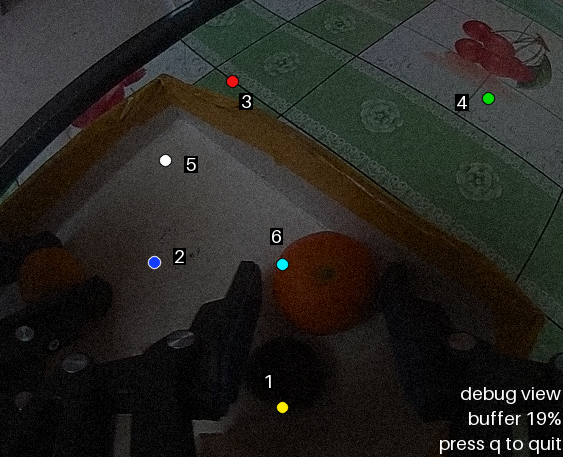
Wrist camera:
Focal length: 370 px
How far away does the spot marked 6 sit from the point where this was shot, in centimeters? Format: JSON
{"result_cm": 11.9}
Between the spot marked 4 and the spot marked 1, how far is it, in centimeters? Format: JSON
{"result_cm": 18.0}
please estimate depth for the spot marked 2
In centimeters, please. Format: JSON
{"result_cm": 15.0}
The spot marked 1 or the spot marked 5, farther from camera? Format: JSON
{"result": "spot marked 5"}
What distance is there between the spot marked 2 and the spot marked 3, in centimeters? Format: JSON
{"result_cm": 10.8}
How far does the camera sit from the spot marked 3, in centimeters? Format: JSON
{"result_cm": 19.1}
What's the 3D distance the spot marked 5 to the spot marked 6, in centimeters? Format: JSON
{"result_cm": 8.7}
